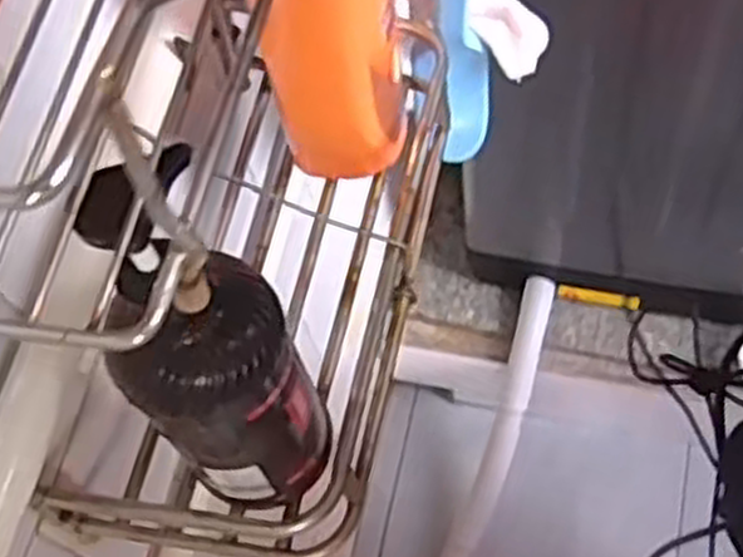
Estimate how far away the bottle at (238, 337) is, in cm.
41.8
